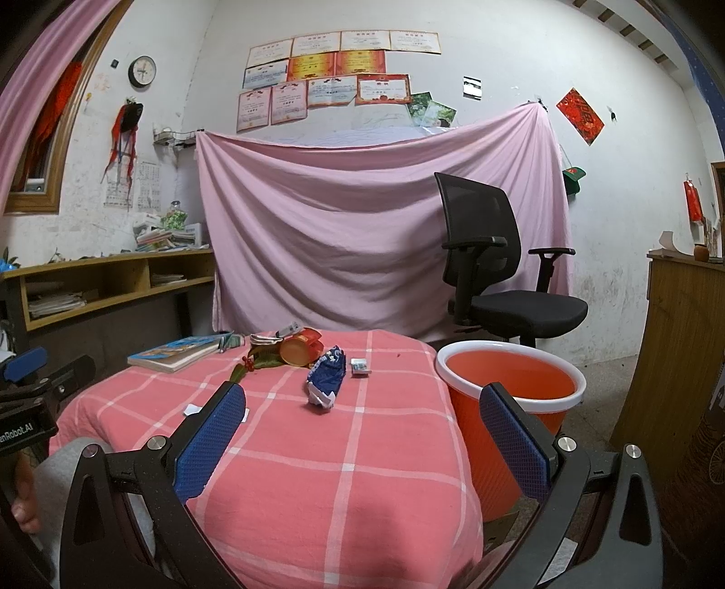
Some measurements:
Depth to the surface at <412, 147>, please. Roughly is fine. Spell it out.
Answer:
One hundred twelve centimetres
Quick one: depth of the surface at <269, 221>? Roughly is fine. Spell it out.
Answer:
One hundred twenty centimetres
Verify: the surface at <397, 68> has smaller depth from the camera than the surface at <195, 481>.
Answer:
No
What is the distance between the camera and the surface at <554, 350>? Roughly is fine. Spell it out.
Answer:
One hundred twenty-nine centimetres
